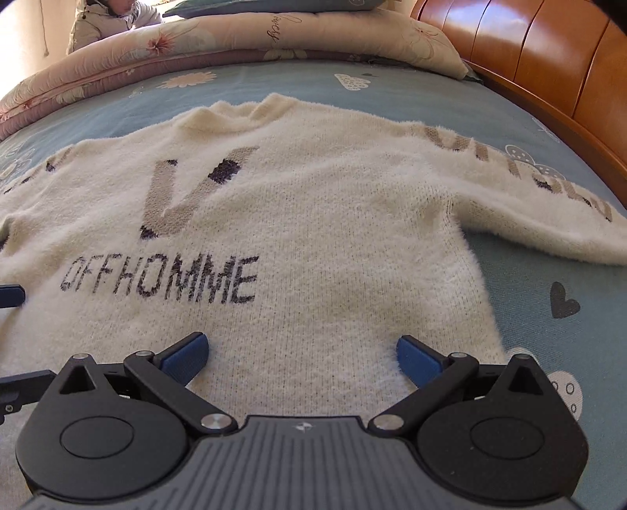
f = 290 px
The estimated depth of the spot at pixel (392, 367) from the camera is 0.13 meters.
The spot at pixel (97, 325) lies at roughly 0.14 meters from the camera.
Compared with the spot at pixel (217, 283), the spot at pixel (324, 86) is farther from the lens by 0.29 meters.
Between the spot at pixel (325, 431) and the spot at pixel (249, 281), the one lying at greater depth is the spot at pixel (249, 281).
